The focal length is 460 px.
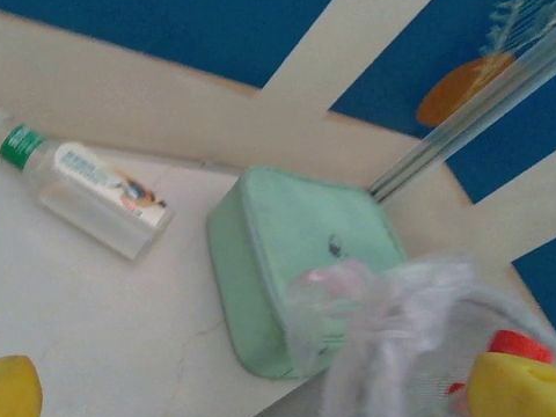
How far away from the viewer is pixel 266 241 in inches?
18.88

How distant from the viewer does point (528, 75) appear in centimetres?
73.6

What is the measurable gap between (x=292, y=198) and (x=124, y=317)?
9.41 inches

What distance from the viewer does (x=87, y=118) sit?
519mm

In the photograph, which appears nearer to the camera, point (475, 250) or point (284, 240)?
point (284, 240)

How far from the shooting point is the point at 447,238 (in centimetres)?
83.0

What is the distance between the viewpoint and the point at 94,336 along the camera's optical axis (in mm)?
399

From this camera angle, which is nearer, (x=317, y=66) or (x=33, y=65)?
(x=33, y=65)

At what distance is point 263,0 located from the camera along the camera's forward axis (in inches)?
18.70

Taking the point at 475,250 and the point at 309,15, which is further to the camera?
the point at 475,250

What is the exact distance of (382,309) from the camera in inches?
7.46

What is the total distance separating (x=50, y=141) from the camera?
16.85 inches

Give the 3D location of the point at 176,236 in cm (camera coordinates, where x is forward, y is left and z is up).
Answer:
(52.8, 11.9, -3.3)

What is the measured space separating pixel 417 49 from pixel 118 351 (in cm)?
52.8

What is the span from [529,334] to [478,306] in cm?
4.0

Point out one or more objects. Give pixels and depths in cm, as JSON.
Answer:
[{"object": "flat mint-green zip case", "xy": [305, 257], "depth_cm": 50.5}]

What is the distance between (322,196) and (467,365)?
0.332 meters

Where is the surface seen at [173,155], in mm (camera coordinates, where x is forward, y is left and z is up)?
(629, 147, 74)
